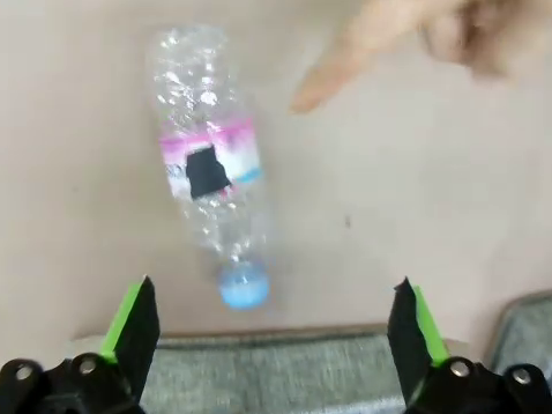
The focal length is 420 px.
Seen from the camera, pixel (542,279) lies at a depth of 13.2 inches.
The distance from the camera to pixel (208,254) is 11.3 inches.
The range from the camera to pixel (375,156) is 11.2 inches.
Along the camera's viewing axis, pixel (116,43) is 9.5 inches out.
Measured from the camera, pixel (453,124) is 11.2 inches away.
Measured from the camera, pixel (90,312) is 11.3 inches away.
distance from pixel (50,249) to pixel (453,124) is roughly 12.1 inches
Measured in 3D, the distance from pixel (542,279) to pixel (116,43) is 16.0 inches.
